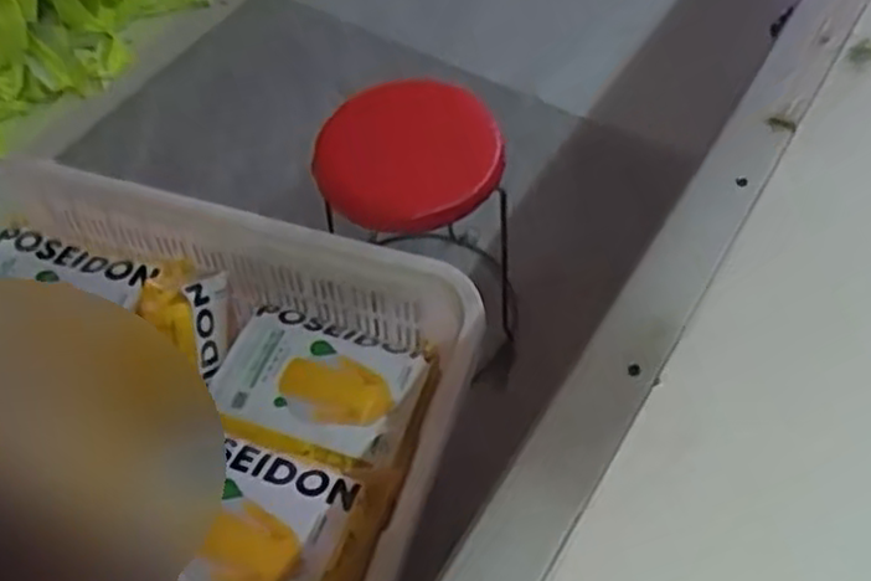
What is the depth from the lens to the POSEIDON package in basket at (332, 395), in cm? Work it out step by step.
Opposite edges: (223, 360), (408, 424)
Actual span parallel to the image plane ≈ 27.5 cm
Span in pixels = √((408 − 223)² + (424 − 360)²) = 196 px
Focal length ≈ 860 px
Depth = focal length × actual span ÷ span in pixels = 860 × 27.5 ÷ 196 = 120.7 cm
